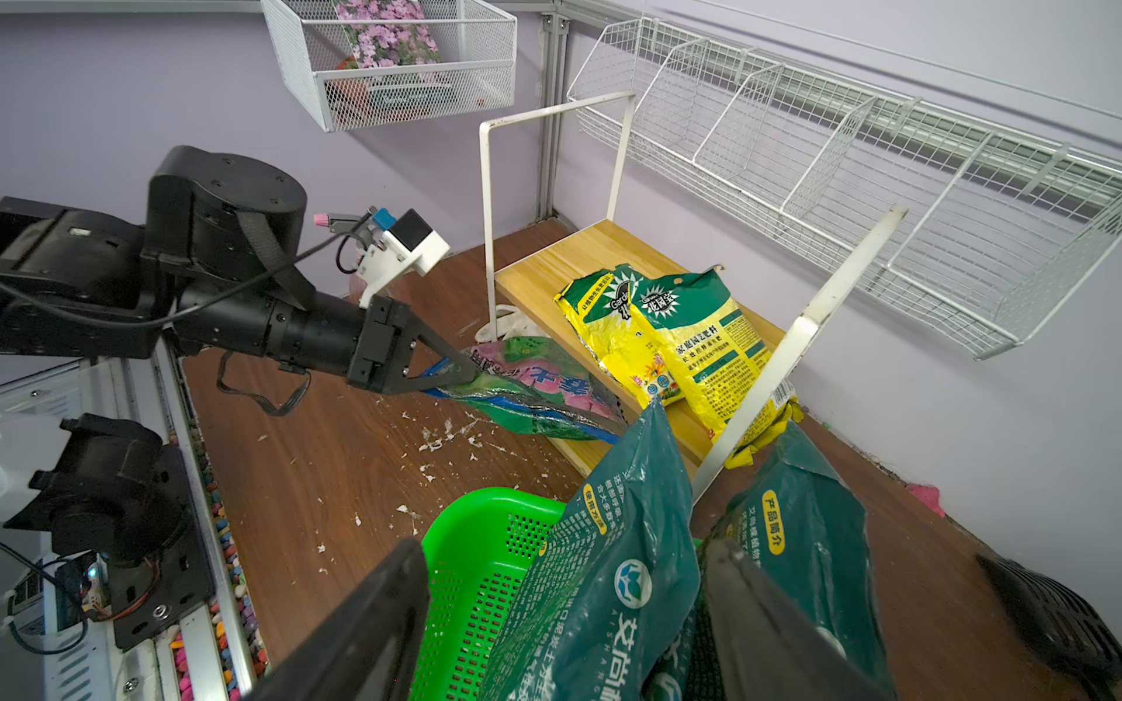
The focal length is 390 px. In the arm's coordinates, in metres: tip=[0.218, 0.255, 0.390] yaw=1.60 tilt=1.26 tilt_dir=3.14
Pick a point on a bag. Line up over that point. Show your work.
Bag: at (605, 597)
Where the gripper would land: (534, 660)
Offset right in the image ≈ 0.032 m
Offset up in the image ≈ 0.022 m
Image right, in the arm's axes = (cos(yaw), sin(yaw)) = (cos(1.60), sin(1.60)) = (-0.029, 1.000)
Image up, in the arm's axes = (-sin(yaw), cos(yaw)) = (-1.000, -0.029)
Move = offset right × image right + offset up × image up = 0.032 × (-0.029, 1.000) + 0.022 × (-1.000, -0.029) = (-0.023, 0.031) m
Target = tip + move = (0.218, 0.255) + (-0.023, 0.031) = (0.195, 0.286) m
Length of the move = √((-0.023)² + 0.031²) = 0.039 m
Lined up to begin with (within 0.02 m)? 0.039 ≥ 0.02, so no
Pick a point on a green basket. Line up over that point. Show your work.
Green basket: at (485, 538)
Where the gripper would land: (534, 660)
Offset right in the image ≈ -0.045 m
Offset up in the image ≈ 0.124 m
Image right, in the arm's axes = (cos(yaw), sin(yaw)) = (cos(1.60), sin(1.60)) = (-0.029, 1.000)
Image up, in the arm's axes = (-sin(yaw), cos(yaw)) = (-1.000, -0.029)
Move = offset right × image right + offset up × image up = -0.045 × (-0.029, 1.000) + 0.124 × (-1.000, -0.029) = (-0.123, -0.049) m
Target = tip + move = (0.218, 0.255) + (-0.123, -0.049) = (0.095, 0.206) m
Length of the move = √((-0.123)² + (-0.049)²) = 0.132 m
Lined up to begin with (within 0.02 m)? 0.132 ≥ 0.02, so no
